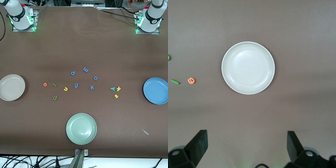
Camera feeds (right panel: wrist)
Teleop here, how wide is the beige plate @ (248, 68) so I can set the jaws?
19.8 centimeters
